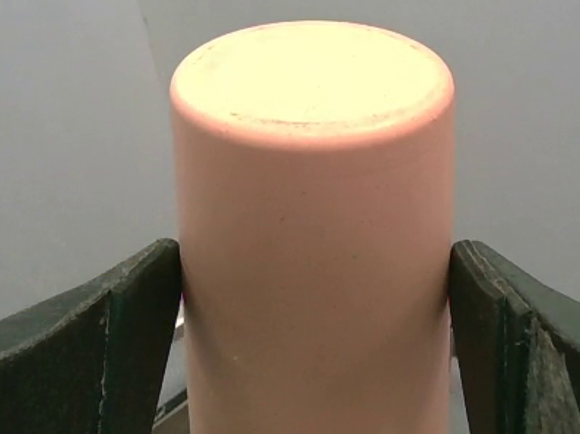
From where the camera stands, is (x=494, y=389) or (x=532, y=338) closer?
(x=532, y=338)

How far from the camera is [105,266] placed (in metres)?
0.765

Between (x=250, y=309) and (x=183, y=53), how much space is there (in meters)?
0.609

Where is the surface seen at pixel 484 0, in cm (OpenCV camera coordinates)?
(13.6, -15.2, 38.4)

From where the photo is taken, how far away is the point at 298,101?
0.357ft

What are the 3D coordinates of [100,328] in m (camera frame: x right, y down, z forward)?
(-0.031, 0.018, 0.100)

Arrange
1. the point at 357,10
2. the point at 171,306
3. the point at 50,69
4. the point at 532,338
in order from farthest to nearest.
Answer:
the point at 50,69
the point at 357,10
the point at 171,306
the point at 532,338

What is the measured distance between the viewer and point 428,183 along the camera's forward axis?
0.113 meters

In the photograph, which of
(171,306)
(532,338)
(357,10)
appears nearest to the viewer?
(532,338)

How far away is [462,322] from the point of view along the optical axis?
0.440 ft

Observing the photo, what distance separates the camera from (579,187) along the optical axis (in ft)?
1.253

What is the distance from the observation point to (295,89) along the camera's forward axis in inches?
4.44

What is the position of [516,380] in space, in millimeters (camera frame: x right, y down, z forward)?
(40, 29, 98)

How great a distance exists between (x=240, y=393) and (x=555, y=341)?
0.245 feet

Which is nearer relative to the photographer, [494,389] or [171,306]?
[494,389]

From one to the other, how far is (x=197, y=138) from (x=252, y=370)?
0.052 meters

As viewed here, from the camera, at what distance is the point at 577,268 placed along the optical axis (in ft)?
1.327

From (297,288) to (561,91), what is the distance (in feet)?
1.072

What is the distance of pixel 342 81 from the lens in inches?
4.52

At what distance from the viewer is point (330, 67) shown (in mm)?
120

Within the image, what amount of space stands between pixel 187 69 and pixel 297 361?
0.065m

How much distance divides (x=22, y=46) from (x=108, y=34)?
0.094 m

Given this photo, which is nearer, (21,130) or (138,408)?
(138,408)
